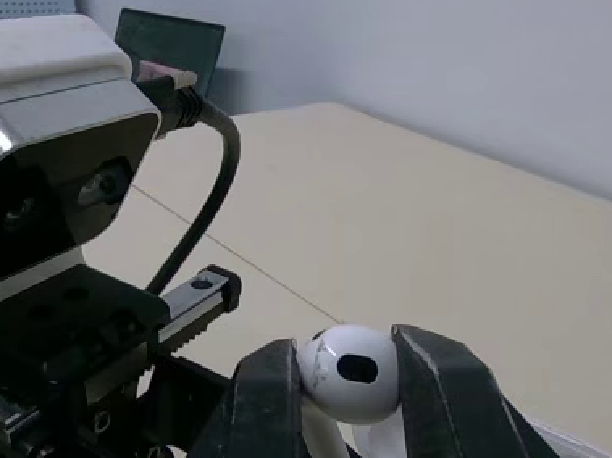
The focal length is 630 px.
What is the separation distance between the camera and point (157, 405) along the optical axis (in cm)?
16.3

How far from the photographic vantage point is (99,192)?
0.139m

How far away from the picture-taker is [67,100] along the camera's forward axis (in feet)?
0.378

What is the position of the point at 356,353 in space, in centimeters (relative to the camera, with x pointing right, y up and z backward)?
(0.7, -1.9, -9.3)

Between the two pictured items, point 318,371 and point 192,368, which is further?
point 192,368

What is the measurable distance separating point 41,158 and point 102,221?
0.044m

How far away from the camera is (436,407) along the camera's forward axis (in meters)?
0.073

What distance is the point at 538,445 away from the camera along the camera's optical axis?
67mm

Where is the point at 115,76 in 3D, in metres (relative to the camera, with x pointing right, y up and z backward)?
(-0.037, 0.030, -0.127)

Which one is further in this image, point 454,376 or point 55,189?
point 55,189

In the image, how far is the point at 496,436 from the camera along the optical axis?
2.65 inches

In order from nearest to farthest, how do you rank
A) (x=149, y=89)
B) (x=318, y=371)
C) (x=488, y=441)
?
(x=488, y=441) < (x=318, y=371) < (x=149, y=89)

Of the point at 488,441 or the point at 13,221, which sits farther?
the point at 13,221

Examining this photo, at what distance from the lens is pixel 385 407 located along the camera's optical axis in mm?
92

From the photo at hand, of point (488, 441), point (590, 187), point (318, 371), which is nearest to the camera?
point (488, 441)

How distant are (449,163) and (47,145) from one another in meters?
0.620

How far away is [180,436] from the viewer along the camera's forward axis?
16.3 centimetres

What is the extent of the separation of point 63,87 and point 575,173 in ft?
2.143

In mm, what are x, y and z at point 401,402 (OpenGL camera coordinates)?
(14, -25, -89)

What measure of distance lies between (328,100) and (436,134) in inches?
6.89

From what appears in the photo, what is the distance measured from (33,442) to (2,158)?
0.058 m

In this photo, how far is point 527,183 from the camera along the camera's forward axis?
65.4 centimetres

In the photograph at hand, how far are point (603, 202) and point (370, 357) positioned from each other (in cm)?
59.6
